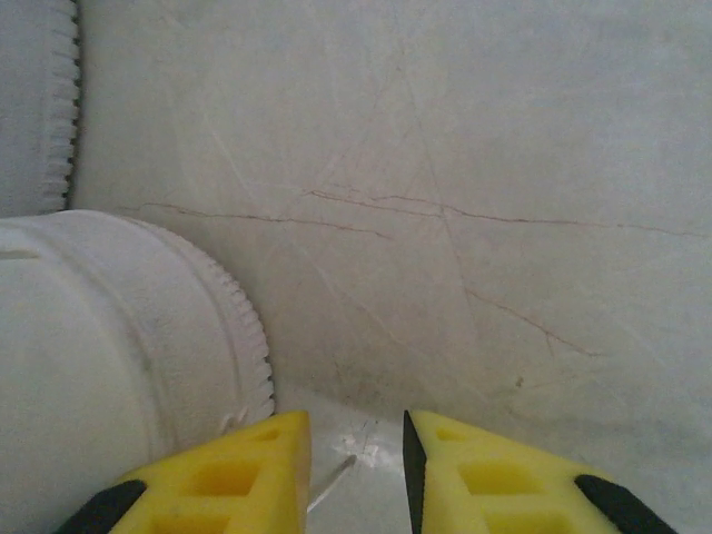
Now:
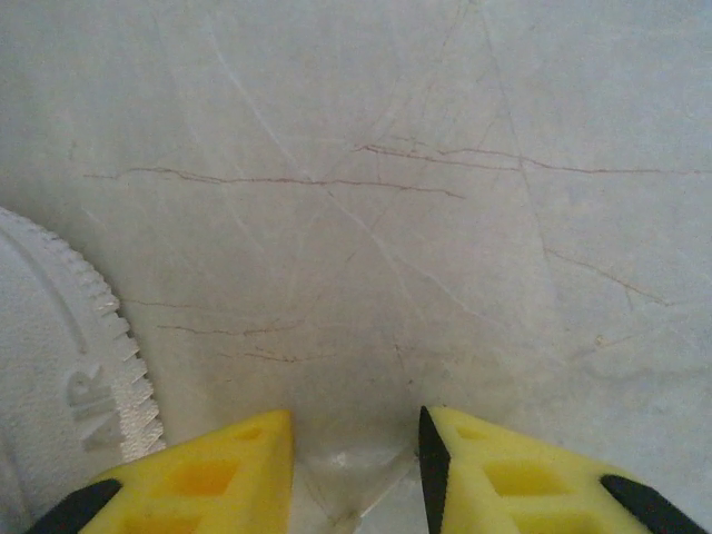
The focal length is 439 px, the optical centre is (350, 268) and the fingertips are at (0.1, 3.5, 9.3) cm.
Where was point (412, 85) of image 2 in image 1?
[348, 140]
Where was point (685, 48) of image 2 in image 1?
[598, 107]
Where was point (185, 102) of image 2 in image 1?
[181, 153]
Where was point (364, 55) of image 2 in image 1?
[311, 116]
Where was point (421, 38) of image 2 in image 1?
[356, 101]
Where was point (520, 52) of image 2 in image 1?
[440, 112]
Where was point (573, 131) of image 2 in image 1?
[491, 183]
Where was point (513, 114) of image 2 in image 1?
[435, 166]
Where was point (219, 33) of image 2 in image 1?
[206, 100]
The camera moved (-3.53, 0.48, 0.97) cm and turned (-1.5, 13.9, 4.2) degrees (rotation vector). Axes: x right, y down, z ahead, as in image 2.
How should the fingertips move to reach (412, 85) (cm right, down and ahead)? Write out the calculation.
In image 1: (348, 140)
Lens distortion: small
With the camera's turn undone = (348, 140) rotated by (1.5, -13.9, -4.2) degrees = (228, 127)
Shift in x = 228 - 412 = -184 px
Pixels from centre = 228 - 350 = -122 px
Depth = (focal length * move right - pixels from centre * move ahead) / shift = (439 * (-3.53) - (-122) * 0.97) / (-184) = (-1549.67 - (-118.34)) / (-184) = -1431.33 / (-184) = 7.8 cm
Right of the camera = (x - centre x) * depth / focal length = (412 - 350) * 7.8 / 439 = 1.1 cm
Down from the camera = (y - centre y) * depth / focal length = (85 - 268) * 7.8 / 439 = -3.3 cm
Offset = (right, down, depth) - fingertips = (1.1, -3.3, 7.8) - (0.1, 3.5, 9.3) = (1.0, -6.8, -1.5) cm
Between the fingers? no
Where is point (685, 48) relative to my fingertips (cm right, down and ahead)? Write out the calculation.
In image 1: (598, 107)
Lens distortion: small
With the camera's turn undone = (598, 107) rotated by (1.5, -13.9, -4.2) degrees = (463, 97)
Shift in x = 463 - 685 = -222 px
Pixels from centre = 463 - 350 = 113 px
Depth = (focal length * move right - pixels from centre * move ahead) / shift = (439 * (-3.53) - 113 * 0.97) / (-222) = (-1549.67 - 109.61) / (-222) = -1659.28 / (-222) = 7.5 cm
Right of the camera = (x - centre x) * depth / focal length = (685 - 350) * 7.5 / 439 = 5.7 cm
Down from the camera = (y - centre y) * depth / focal length = (48 - 268) * 7.5 / 439 = -3.8 cm
Offset = (right, down, depth) - fingertips = (5.7, -3.8, 7.5) - (0.1, 3.5, 9.3) = (5.6, -7.3, -1.8) cm
Between the fingers? no
